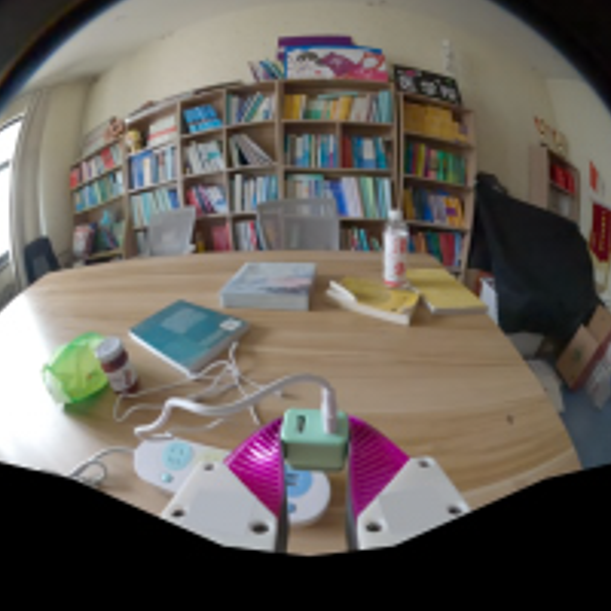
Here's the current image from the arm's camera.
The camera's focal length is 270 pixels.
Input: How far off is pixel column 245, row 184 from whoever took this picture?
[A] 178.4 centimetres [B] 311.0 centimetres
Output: [A] 178.4 centimetres
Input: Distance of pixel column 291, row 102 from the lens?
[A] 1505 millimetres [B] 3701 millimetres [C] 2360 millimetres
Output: [A] 1505 millimetres
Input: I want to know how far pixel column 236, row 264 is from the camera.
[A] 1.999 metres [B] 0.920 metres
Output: [B] 0.920 metres
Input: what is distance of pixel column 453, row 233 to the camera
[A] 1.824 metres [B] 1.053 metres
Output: [A] 1.824 metres
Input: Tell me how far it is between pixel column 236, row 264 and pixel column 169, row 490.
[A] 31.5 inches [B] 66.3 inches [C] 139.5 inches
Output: [A] 31.5 inches
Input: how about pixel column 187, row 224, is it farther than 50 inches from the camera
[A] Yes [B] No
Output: [A] Yes
